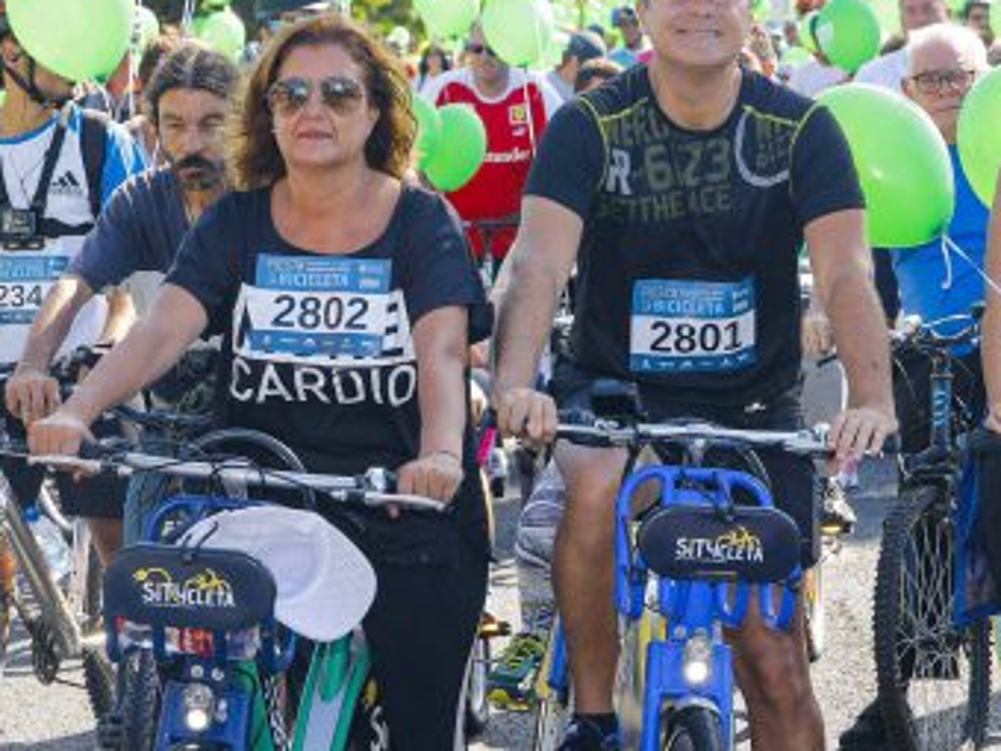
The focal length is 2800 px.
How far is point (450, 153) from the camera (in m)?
11.820
